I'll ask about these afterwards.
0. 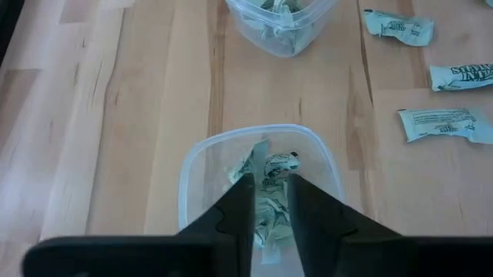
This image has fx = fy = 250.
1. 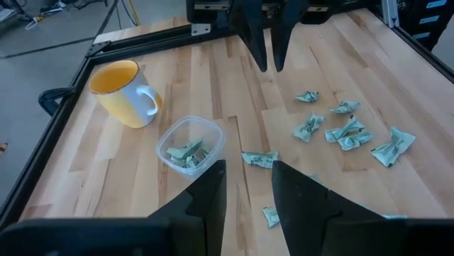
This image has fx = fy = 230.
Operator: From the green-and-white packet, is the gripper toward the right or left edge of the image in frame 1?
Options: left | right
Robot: left
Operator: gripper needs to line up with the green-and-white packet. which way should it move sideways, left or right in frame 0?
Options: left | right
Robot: right
